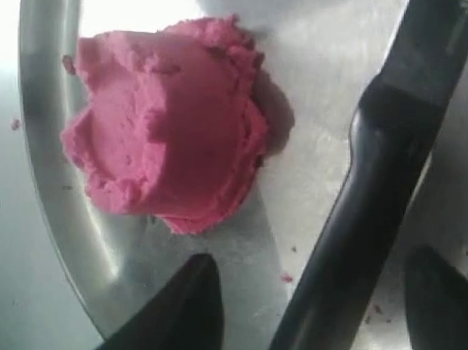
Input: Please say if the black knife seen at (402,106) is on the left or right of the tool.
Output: right
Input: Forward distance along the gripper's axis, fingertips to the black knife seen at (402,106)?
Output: 1.4 centimeters
